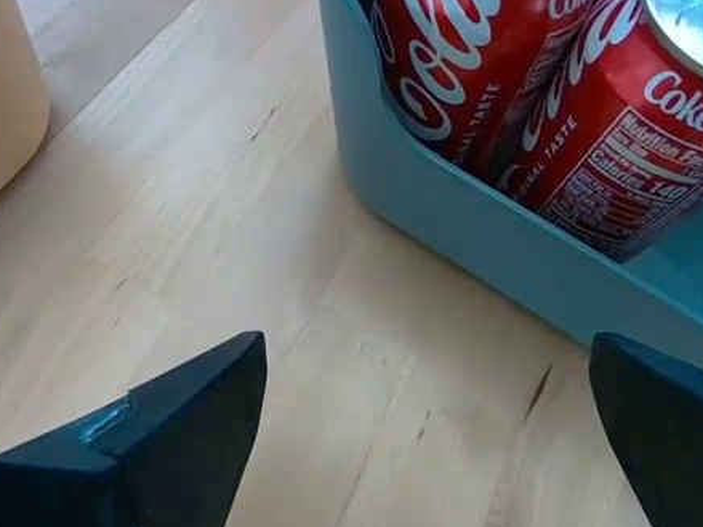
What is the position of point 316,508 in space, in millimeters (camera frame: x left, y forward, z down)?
(13, 185, 88)

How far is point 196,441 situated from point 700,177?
0.14 m

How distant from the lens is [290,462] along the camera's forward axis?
7.49 inches

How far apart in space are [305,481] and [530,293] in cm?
10.9

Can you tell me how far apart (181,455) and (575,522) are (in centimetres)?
17.6

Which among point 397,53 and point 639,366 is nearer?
point 639,366

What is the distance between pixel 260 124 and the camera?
24.8 cm

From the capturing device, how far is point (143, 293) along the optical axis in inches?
8.23

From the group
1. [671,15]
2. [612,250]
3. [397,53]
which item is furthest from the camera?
[612,250]

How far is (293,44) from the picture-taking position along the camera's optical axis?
0.891 feet

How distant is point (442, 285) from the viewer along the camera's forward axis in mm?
225

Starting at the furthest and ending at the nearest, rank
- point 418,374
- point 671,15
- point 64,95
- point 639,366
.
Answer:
point 64,95
point 418,374
point 671,15
point 639,366

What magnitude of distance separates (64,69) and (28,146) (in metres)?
0.05

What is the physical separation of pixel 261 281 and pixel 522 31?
5.29 inches

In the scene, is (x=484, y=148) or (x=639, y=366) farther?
(x=484, y=148)

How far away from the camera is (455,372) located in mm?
211

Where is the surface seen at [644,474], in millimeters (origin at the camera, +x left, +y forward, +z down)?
(-49, 84, 35)

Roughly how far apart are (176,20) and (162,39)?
0.01 m

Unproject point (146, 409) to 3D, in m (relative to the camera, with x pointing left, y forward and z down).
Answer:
(0.029, 0.073, 0.020)

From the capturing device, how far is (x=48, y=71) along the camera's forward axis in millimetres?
247

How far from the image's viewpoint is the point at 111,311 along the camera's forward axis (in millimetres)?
205

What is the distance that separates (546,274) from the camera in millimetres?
175

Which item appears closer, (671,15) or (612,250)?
(671,15)
